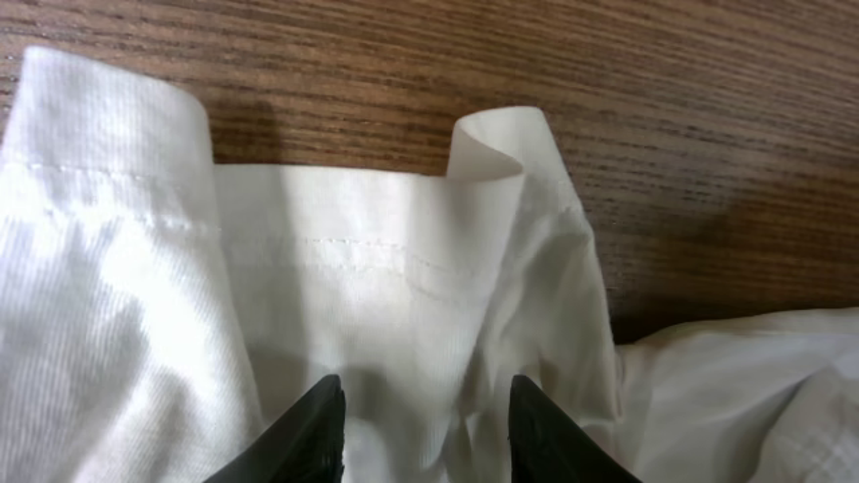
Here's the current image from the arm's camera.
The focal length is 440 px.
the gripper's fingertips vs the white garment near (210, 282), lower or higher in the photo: Lower.
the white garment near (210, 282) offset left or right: Left by 0.04 metres.
